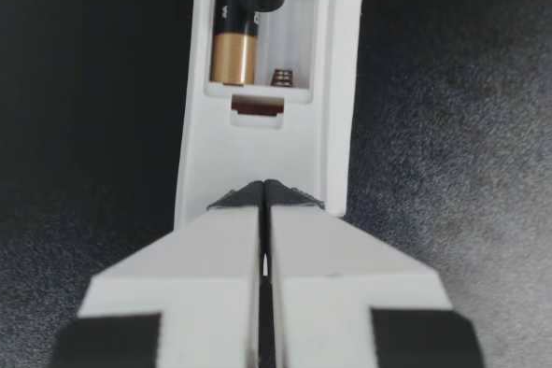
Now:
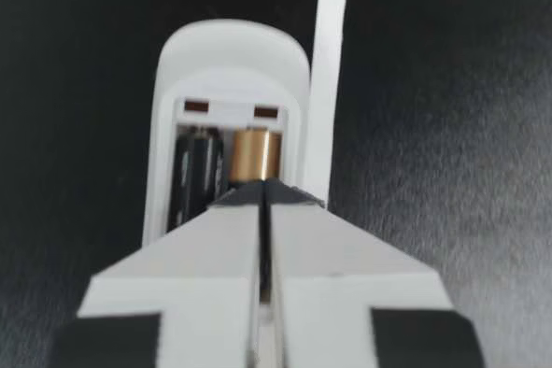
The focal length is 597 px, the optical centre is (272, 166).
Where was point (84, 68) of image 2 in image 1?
out of view
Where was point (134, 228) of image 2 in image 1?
[181, 36]
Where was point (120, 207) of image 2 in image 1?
[167, 17]
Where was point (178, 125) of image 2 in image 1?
out of view
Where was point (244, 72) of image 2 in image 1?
out of view
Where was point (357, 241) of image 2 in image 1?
on the gripper
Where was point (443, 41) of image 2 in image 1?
out of view
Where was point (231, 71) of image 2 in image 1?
out of view
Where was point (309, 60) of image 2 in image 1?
out of view
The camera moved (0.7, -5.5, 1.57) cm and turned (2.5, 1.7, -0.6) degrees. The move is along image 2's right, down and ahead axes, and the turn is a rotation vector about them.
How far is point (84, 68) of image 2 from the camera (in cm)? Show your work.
In image 1: out of view, so can't triangulate
Estimated depth ≈ 18.9 cm
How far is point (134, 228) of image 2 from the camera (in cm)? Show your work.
In image 1: (181, 36)
Lens distortion: small
Corrected for the turn = (181, 36) rotated by (-2.5, -1.7, 0.6) degrees = (165, 61)
Shift in y = 61 - 228 = -167 px
Pixels from centre = 61 - 166 = -105 px
Depth = (focal length * move down - pixels from centre * move ahead) / shift = (597 * (-5.5) - (-105) * 1.57) / (-167) = (-3283.5 - (-164.85)) / (-167) = -3118.65 / (-167) = 18.7 cm
